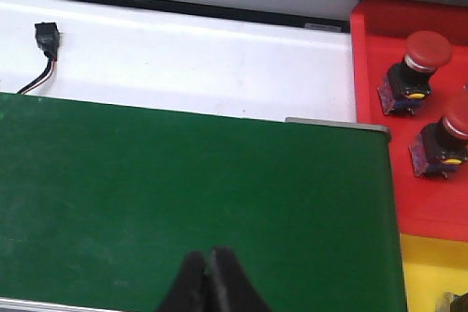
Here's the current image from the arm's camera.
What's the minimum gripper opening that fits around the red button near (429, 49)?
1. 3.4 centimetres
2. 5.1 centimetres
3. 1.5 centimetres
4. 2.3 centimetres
1
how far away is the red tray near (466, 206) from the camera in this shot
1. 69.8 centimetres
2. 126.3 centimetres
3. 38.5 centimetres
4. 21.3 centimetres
3
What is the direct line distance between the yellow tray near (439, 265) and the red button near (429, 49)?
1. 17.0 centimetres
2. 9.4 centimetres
1
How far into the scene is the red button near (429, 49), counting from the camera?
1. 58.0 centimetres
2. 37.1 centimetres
2
